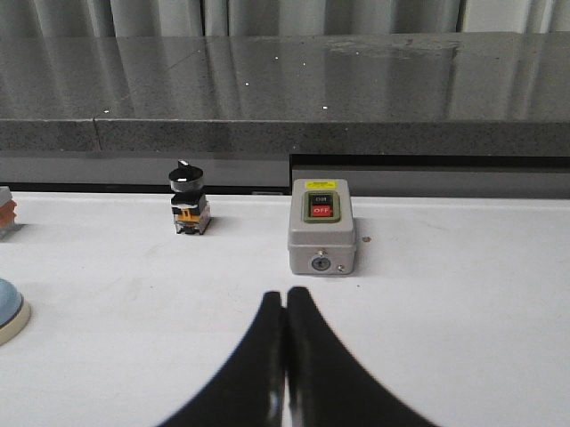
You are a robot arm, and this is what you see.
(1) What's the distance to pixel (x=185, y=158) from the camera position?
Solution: 0.514 meters
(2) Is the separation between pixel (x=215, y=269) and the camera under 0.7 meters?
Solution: yes
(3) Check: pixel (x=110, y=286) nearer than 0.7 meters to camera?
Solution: yes
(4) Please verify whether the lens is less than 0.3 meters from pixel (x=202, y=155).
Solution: no
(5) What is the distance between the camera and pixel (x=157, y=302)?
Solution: 0.368 meters
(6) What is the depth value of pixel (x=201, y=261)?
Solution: 0.417 meters
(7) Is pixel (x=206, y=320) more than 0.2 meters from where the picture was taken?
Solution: yes
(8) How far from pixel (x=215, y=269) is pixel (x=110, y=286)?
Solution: 0.091 meters
